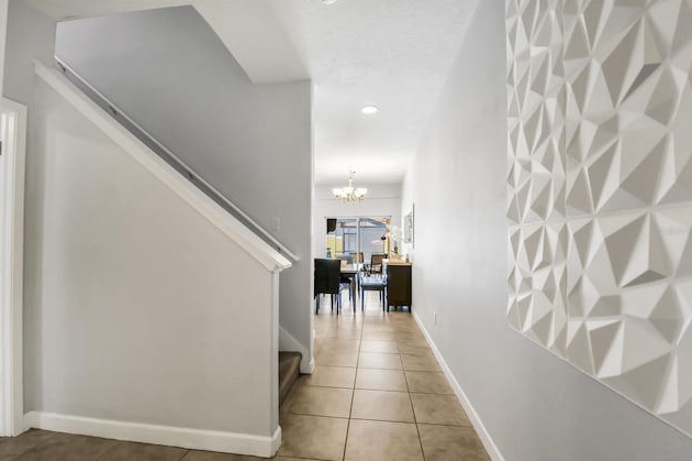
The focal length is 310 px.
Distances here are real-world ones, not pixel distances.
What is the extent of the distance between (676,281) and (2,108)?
9.66 ft

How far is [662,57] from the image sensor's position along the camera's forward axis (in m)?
0.61

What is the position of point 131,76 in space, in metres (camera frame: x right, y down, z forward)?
(-2.18, -1.56, 3.11)

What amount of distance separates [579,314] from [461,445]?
55.3 inches

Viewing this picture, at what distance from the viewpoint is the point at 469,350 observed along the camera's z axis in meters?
2.08

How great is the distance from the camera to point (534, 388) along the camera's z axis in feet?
4.11

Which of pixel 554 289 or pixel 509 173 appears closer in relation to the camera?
pixel 554 289

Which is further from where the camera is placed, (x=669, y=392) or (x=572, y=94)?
(x=572, y=94)

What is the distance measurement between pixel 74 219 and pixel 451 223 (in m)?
2.62

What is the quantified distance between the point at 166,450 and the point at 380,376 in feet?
5.37

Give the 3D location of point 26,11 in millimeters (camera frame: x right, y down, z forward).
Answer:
(-1978, -1355, 1905)

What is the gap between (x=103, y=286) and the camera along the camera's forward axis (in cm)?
186

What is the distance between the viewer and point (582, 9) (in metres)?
0.82

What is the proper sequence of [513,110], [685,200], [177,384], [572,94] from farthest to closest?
[177,384] > [513,110] > [572,94] > [685,200]

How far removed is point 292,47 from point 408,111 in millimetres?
1622

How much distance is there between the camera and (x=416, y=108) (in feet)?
11.1

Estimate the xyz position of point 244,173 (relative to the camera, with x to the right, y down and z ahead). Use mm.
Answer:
(-963, -542, 2911)

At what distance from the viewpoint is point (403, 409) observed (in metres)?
2.17

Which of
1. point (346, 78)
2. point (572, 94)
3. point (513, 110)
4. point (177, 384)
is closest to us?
point (572, 94)

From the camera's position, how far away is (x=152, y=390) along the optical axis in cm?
180

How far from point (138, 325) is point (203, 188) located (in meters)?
1.56

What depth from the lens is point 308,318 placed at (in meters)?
2.76

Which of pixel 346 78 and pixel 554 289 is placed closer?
pixel 554 289
